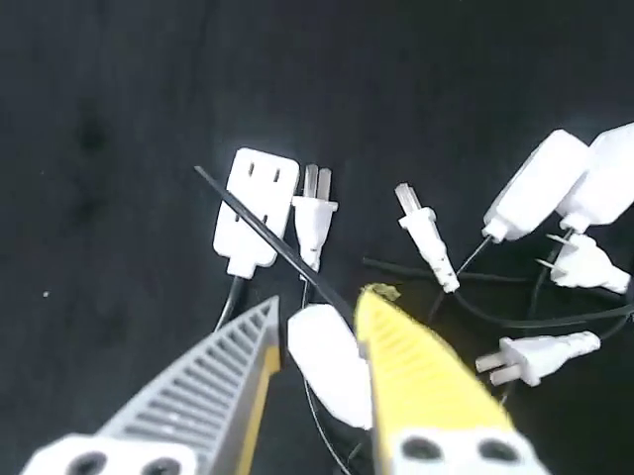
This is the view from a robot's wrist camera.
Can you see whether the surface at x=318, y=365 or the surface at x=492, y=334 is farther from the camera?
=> surface at x=492, y=334
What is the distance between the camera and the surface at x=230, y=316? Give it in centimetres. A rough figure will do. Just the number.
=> 21
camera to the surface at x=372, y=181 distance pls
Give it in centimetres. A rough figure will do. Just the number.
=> 23
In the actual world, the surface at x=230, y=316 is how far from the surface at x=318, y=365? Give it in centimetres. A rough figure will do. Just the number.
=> 5
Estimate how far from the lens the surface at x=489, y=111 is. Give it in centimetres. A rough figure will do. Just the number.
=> 23
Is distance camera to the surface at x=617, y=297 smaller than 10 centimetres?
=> No
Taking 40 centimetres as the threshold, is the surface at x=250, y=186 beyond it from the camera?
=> No
